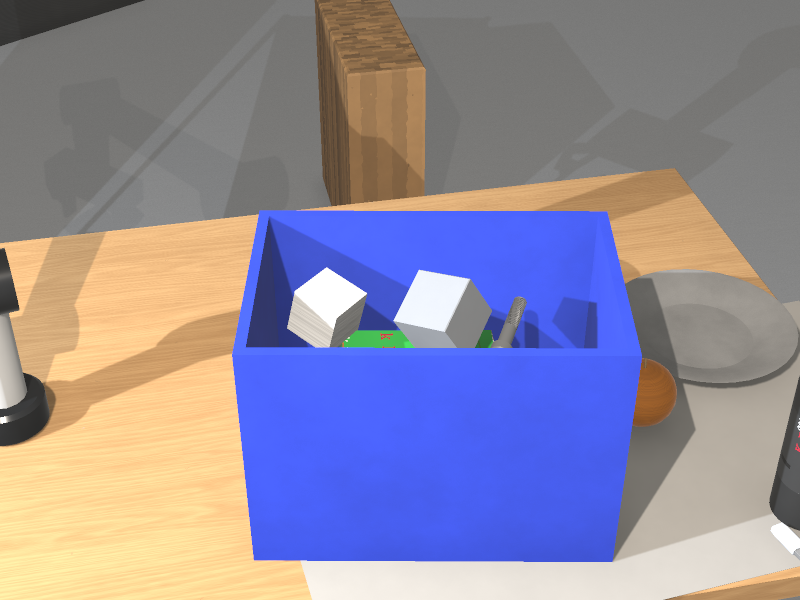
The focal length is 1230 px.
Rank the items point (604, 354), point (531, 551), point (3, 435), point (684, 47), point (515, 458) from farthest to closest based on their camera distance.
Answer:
point (684, 47)
point (3, 435)
point (531, 551)
point (515, 458)
point (604, 354)

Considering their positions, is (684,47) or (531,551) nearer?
(531,551)

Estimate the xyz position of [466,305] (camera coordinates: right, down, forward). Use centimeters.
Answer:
(5.3, 0.4, 98.0)

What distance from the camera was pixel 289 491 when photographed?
983 mm

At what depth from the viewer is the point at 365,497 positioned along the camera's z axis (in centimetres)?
98.6

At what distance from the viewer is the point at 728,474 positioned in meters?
1.112

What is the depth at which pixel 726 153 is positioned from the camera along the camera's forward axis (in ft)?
10.552

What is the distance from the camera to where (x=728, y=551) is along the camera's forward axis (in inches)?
40.83

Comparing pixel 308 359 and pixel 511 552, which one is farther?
pixel 511 552

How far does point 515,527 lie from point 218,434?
1.023 ft

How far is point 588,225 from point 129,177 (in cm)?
224.8

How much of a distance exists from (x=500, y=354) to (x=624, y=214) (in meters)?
0.619

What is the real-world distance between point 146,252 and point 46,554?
45.8 cm

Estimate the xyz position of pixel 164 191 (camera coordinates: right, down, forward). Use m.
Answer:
(-0.587, -0.271, 3.069)

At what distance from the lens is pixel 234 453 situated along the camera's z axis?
3.729 ft

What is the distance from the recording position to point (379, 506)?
99.2 cm

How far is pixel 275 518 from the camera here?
1.001 m
